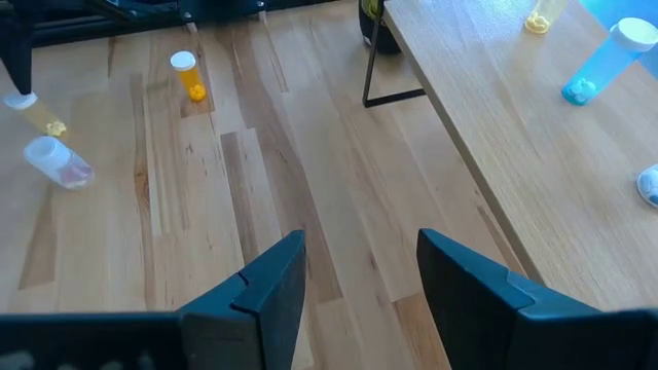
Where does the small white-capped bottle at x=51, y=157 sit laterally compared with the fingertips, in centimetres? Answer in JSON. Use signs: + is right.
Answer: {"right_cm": -28.9}
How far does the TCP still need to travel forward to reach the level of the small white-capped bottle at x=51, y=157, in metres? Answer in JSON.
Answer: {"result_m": 0.215}
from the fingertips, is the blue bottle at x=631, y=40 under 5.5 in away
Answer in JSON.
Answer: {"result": false}
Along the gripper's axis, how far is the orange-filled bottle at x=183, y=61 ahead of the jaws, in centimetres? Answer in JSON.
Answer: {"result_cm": 31.7}
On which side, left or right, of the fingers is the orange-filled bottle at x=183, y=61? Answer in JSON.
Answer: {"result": "left"}
